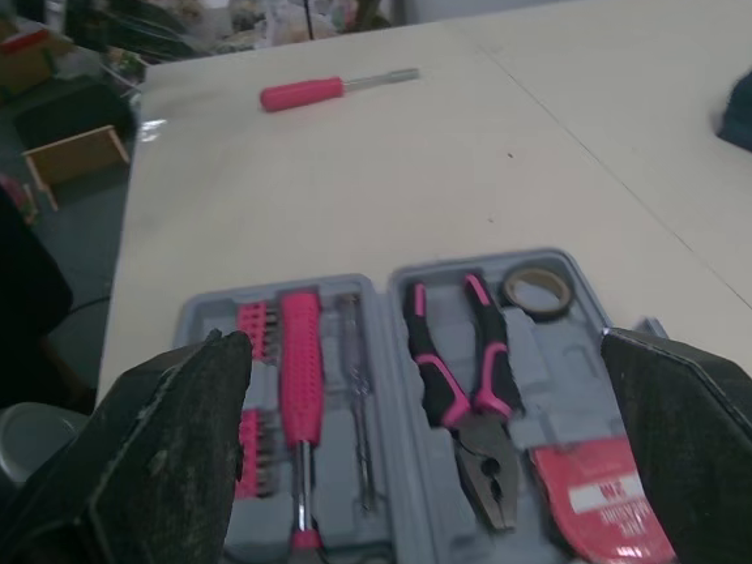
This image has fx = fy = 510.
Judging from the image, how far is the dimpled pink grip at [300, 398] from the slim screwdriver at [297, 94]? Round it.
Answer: About 0.39 meters
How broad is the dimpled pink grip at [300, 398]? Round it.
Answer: About 0.02 meters
